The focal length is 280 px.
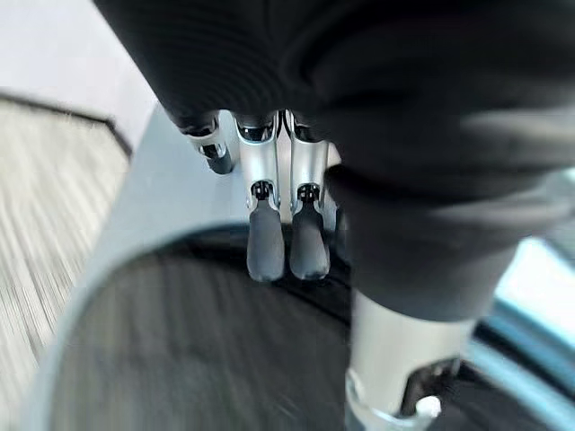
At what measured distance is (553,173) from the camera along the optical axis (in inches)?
2.03

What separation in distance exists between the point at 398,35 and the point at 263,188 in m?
0.108

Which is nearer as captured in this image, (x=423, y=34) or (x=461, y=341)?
(x=423, y=34)

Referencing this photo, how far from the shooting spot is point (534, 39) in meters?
0.037

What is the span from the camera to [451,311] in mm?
63

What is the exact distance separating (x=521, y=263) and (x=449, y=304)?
86 mm

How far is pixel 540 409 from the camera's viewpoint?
110 millimetres

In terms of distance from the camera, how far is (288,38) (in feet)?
0.167

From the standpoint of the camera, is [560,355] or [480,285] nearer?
[480,285]

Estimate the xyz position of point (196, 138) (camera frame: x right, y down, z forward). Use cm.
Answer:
(-4.8, -4.6, 13.7)

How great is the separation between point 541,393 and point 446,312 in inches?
3.63

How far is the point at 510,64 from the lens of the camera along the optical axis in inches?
1.56

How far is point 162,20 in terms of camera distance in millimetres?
53

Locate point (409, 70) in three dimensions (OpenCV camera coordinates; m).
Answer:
(0.017, -0.025, 0.043)

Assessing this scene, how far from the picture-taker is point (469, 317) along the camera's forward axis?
0.064m

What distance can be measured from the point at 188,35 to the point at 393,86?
0.145 ft

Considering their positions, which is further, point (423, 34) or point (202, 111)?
point (202, 111)

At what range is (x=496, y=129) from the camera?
4.7cm

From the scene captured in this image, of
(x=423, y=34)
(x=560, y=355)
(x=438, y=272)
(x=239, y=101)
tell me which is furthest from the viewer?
(x=560, y=355)

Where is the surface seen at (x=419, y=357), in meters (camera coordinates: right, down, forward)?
(0.030, 0.030, 0.068)

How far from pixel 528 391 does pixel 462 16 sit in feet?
0.458

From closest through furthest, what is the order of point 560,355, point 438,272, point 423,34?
point 423,34 → point 438,272 → point 560,355

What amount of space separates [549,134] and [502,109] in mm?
10
